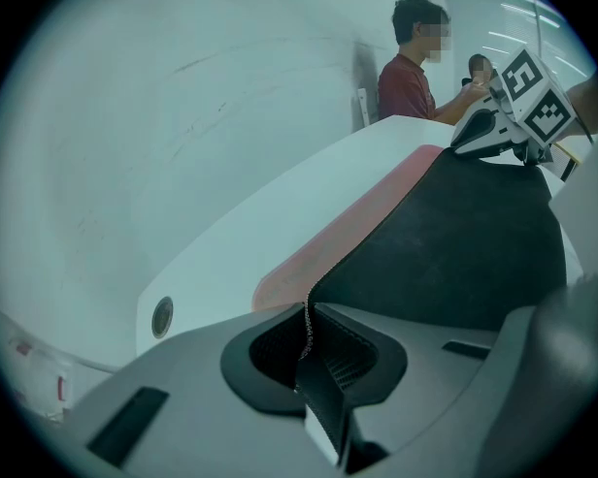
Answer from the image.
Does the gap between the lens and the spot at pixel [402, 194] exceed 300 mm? no
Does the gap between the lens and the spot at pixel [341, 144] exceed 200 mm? yes
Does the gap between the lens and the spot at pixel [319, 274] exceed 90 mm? yes
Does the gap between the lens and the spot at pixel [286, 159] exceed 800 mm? no
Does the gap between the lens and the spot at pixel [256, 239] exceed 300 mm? no
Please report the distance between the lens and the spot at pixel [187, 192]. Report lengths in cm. Close to 29.1 cm.
